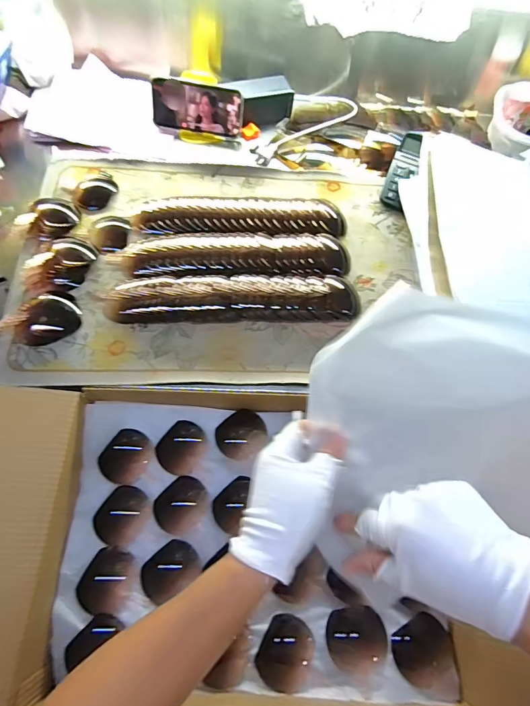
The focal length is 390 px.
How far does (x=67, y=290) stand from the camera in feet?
1.72

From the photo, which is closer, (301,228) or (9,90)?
(301,228)

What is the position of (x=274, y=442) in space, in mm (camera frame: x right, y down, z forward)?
(8, 75, 327)

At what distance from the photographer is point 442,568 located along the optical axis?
0.848 feet

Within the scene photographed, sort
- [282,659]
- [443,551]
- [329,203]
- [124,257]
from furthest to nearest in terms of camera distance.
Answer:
1. [329,203]
2. [124,257]
3. [282,659]
4. [443,551]

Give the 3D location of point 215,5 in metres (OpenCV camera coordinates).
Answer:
(-0.089, -0.630, 0.700)

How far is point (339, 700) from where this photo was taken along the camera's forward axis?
0.39 meters

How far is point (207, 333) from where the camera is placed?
51.7 centimetres

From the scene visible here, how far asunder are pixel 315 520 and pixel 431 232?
0.46 metres

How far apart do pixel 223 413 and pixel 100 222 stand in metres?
0.35

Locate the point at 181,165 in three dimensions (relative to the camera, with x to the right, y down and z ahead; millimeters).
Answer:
(-139, -312, 644)

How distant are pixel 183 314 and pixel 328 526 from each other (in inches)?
12.47

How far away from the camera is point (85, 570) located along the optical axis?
0.44m

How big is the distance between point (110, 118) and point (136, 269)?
33.0cm

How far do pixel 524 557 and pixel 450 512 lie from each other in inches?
1.86

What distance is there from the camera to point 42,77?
2.301 feet

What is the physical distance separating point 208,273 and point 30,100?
0.47m

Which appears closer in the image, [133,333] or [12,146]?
[133,333]

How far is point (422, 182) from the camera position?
0.61 m

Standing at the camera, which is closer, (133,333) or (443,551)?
(443,551)

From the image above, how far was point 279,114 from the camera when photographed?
70.1cm

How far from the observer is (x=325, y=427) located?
0.34 metres

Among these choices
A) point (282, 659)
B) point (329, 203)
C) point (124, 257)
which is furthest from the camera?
point (329, 203)
